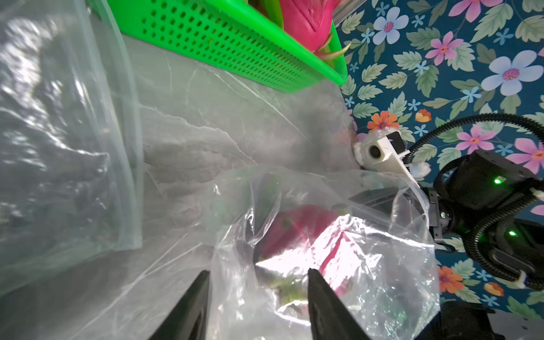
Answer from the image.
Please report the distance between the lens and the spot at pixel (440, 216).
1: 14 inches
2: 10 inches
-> 2
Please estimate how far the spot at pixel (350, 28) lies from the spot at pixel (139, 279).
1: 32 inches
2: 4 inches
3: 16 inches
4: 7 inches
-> 1
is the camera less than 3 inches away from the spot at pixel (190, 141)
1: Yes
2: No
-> 2
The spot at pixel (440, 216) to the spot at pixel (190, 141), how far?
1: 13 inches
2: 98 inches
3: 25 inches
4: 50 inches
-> 1
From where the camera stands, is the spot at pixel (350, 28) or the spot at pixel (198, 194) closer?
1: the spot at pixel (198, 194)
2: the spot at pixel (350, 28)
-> 1
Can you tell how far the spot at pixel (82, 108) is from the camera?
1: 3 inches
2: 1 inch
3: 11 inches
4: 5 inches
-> 4
